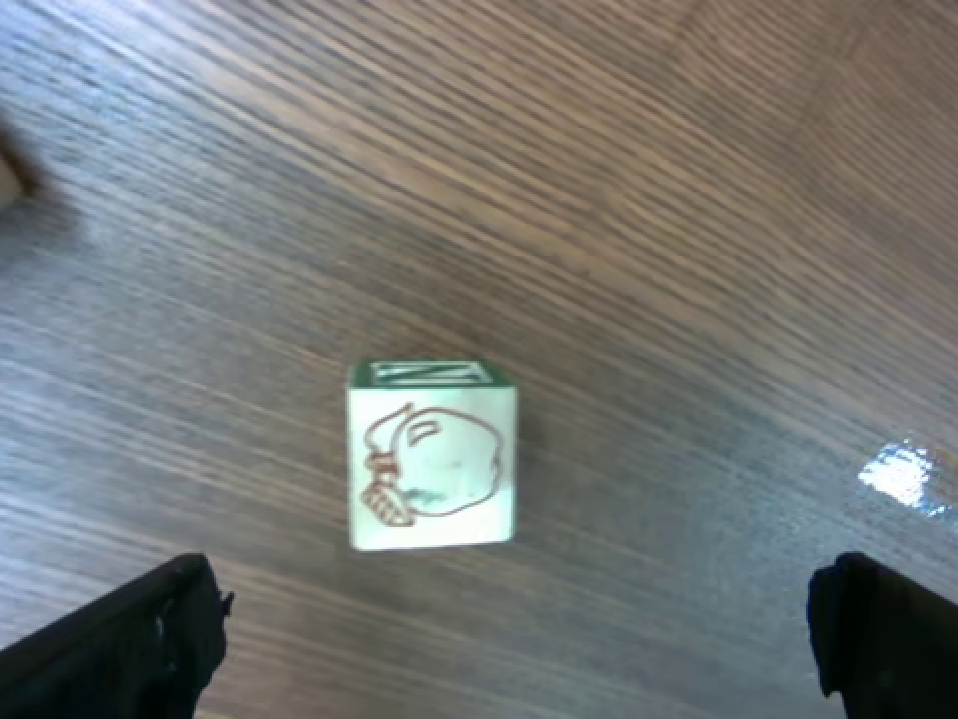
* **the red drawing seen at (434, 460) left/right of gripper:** Left
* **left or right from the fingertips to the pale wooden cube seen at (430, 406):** Left
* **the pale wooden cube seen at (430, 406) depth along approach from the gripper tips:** 3 cm
